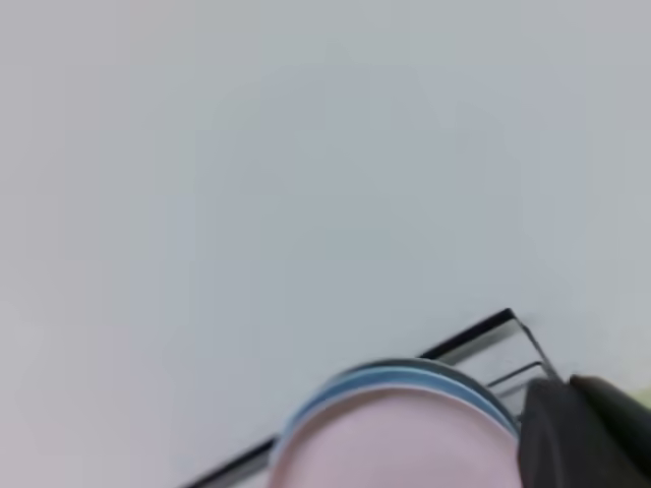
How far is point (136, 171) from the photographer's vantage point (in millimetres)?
547

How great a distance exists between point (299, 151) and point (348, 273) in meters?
0.117

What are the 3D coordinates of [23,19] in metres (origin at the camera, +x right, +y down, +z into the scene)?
(-0.247, -0.206, 0.529)

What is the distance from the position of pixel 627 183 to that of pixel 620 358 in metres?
0.160

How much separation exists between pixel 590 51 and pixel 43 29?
453mm

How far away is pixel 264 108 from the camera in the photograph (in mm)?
528

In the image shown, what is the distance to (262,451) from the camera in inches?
23.65

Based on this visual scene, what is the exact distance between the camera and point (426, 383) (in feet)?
1.313

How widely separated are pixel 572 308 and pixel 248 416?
0.315 meters

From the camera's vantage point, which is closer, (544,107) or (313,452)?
(313,452)

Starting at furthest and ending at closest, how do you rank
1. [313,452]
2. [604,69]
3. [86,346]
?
[86,346], [604,69], [313,452]

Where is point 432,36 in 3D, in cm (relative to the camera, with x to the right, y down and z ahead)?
(9.6, -18.3, 50.6)

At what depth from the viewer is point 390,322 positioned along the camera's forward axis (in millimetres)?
566

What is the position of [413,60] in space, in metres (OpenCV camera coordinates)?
(0.081, -0.165, 0.509)

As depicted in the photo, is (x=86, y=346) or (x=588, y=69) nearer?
(x=588, y=69)

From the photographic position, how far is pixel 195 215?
55.2cm

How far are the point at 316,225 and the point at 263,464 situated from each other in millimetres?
249

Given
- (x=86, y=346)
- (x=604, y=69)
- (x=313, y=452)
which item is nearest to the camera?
(x=313, y=452)

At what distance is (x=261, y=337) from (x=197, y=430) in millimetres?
118

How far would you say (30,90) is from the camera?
54.0cm

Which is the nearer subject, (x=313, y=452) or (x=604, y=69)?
(x=313, y=452)

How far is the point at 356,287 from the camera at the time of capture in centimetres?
55.8

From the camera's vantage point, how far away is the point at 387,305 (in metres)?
0.562
